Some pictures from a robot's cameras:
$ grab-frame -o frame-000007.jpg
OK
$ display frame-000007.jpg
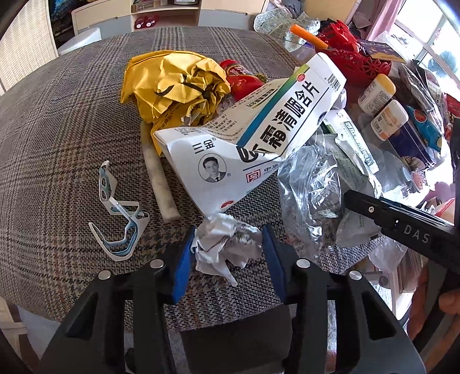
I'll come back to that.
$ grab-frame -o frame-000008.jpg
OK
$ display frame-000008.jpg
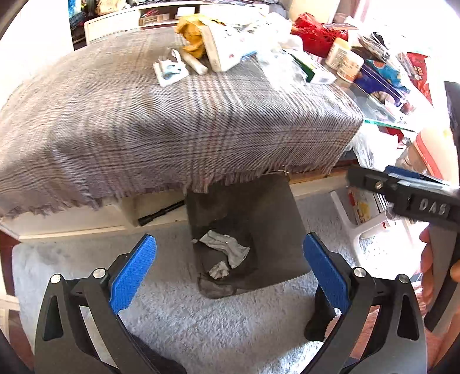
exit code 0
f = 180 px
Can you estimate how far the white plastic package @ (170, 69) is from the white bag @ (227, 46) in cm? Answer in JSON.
{"value_cm": 8}
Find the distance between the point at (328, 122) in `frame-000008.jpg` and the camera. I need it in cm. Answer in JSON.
{"value_cm": 23}
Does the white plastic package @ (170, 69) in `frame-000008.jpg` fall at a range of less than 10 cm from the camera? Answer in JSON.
{"value": false}
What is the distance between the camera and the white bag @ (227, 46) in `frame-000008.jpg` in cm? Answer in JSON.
{"value_cm": 18}
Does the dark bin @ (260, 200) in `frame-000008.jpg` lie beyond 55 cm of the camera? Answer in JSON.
{"value": false}
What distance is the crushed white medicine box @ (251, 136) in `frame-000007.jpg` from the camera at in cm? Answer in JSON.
{"value_cm": 10}
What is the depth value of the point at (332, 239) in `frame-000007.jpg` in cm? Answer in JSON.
{"value_cm": 15}
